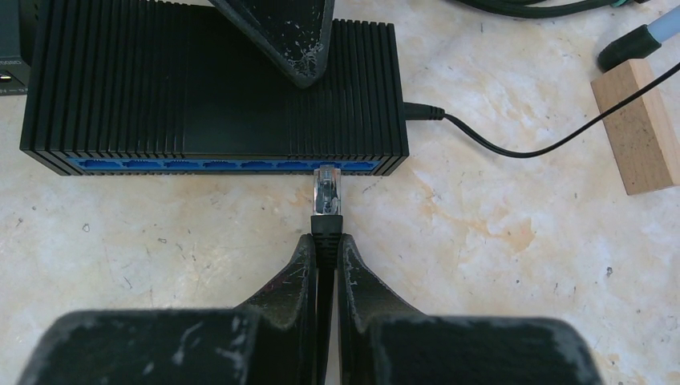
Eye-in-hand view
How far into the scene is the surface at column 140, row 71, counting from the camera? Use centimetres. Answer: 13.0 cm from the camera.
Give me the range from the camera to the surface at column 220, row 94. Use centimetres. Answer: Looks like 13.5 cm.
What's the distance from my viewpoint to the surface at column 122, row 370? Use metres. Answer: 0.030 m or so.
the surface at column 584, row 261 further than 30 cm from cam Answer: nope
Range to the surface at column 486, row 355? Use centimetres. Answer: Depth: 3.2 cm.
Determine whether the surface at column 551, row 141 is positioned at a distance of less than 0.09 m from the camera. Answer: nope
